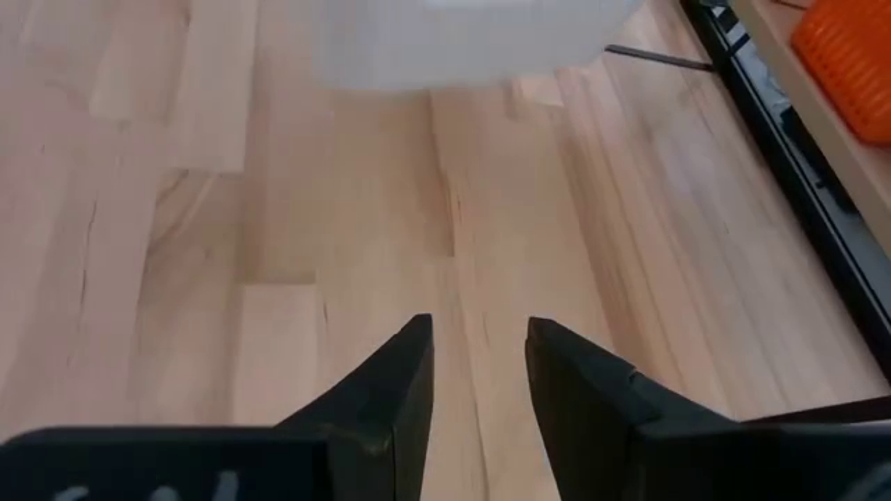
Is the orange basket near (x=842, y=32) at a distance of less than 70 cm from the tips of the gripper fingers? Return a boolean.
True

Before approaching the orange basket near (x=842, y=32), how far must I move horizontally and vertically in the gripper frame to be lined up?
Right: 21.6 cm and up: 8.4 cm

